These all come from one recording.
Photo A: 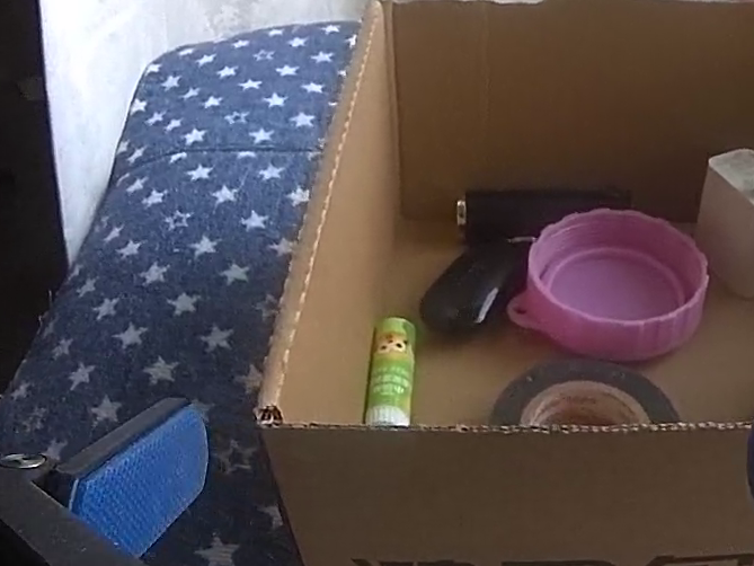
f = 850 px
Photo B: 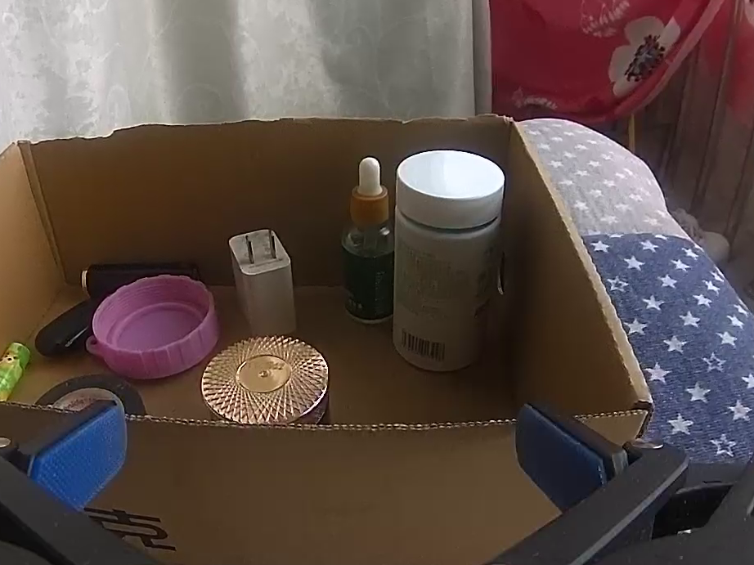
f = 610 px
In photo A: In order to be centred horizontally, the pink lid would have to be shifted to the left.
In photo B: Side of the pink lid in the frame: left.
